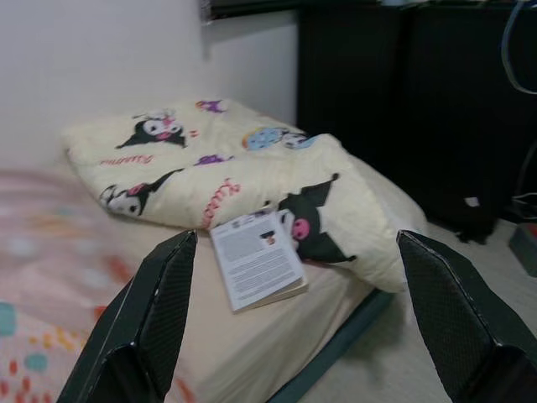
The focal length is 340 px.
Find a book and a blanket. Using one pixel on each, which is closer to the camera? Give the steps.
Book: at (260, 264), depth: about 68.8 cm
Blanket: at (183, 146), depth: about 105.8 cm
Comparison: 68.8 < 105.8
Closer to the camera: book
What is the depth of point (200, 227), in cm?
79.4
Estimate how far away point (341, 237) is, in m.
0.699
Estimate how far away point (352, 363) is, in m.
0.975
